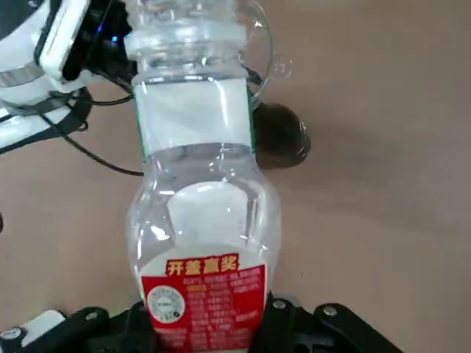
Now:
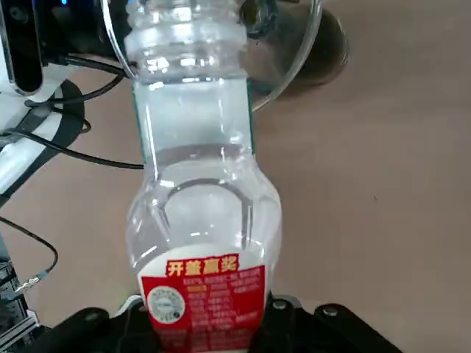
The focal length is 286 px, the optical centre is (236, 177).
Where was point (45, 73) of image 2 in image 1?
[81, 75]
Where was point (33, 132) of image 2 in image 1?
[43, 114]
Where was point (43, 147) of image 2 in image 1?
[47, 127]
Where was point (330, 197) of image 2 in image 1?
hidden
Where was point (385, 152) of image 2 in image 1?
[316, 235]
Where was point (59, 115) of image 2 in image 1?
[68, 110]
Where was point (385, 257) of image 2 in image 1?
hidden
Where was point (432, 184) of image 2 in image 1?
[346, 273]
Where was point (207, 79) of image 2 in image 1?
moved
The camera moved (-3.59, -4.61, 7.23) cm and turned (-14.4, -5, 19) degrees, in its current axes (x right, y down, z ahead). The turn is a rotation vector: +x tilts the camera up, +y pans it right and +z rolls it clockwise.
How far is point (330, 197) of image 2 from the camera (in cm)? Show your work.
Same point in image 1: hidden, so can't triangulate
Depth by eye ≈ 50.7 cm
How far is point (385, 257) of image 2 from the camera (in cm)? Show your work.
Same point in image 1: hidden, so can't triangulate
Depth by eye ≈ 49.5 cm
